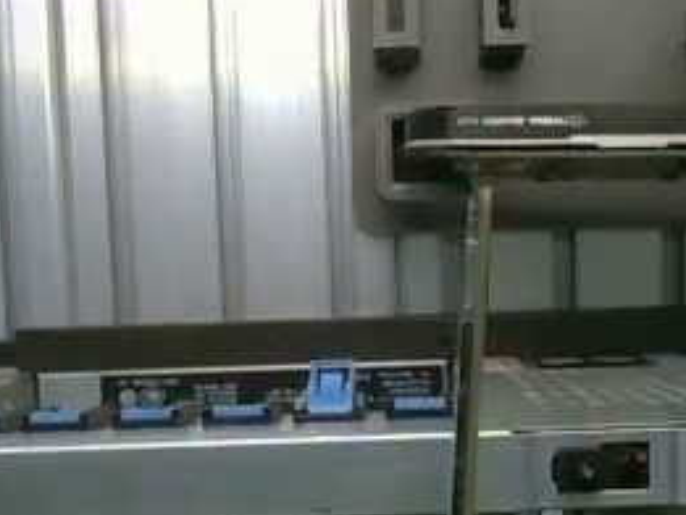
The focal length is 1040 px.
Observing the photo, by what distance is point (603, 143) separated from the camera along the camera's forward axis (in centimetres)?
28.9

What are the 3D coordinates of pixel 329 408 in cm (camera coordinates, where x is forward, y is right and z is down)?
(23.2, -0.3, 3.4)

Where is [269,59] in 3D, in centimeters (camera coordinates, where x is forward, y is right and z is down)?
(37.4, -2.5, -6.9)

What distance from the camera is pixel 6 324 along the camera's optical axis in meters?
0.378

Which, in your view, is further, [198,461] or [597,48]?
[597,48]

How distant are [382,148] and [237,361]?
0.089 meters

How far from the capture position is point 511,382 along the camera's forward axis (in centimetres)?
28.7

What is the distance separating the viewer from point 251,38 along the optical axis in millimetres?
375

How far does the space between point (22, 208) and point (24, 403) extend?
2.93 inches

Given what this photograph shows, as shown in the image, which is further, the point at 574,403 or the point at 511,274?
the point at 511,274

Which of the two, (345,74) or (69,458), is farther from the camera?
(345,74)

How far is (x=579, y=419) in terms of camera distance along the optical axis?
21.6cm

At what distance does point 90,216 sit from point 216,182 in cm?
4.7

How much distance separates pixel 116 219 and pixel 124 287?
0.024m

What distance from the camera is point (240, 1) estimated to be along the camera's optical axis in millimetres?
375

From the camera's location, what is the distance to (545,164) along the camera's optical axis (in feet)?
0.980

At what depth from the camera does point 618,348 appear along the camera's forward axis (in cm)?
35.3

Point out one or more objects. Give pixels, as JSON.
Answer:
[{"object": "ram", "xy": [463, 426]}]
